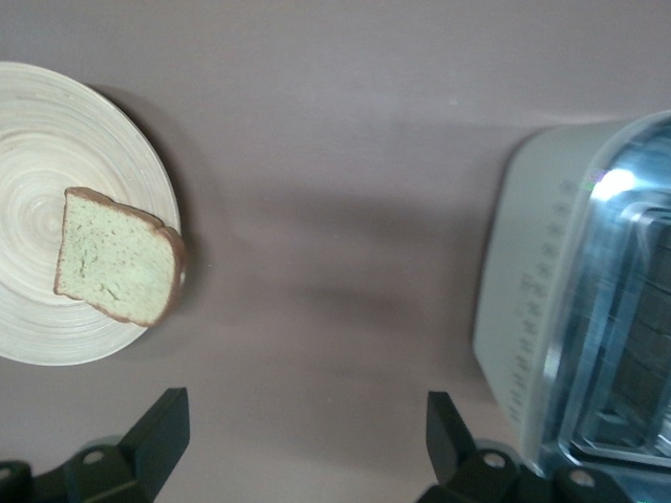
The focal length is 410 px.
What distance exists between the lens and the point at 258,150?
0.402 m

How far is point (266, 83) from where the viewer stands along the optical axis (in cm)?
38.6

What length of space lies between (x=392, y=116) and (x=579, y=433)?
291 mm

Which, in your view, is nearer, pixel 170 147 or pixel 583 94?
pixel 583 94

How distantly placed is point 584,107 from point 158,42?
40.3 centimetres

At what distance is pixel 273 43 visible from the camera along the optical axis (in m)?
0.377

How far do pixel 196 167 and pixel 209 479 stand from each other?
382mm

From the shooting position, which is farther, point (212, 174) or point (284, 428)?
point (284, 428)

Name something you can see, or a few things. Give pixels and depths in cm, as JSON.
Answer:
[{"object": "plate", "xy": [42, 136], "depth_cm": 40.7}, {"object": "toaster", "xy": [544, 313], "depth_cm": 25.0}, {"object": "bread", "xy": [115, 258], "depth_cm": 41.6}]

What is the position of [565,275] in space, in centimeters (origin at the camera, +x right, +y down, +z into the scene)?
(13.0, 1.3, 23.1)

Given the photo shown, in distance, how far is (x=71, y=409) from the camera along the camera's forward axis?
501mm

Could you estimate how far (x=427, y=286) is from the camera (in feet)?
1.367

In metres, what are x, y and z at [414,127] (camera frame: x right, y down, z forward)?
(0.072, -0.119, 0.382)

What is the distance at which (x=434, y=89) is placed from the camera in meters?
0.372

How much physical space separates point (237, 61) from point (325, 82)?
3.43 inches

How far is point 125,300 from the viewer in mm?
421

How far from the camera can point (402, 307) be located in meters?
0.425

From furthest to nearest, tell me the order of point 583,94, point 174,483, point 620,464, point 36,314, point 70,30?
point 174,483 → point 36,314 → point 70,30 → point 583,94 → point 620,464
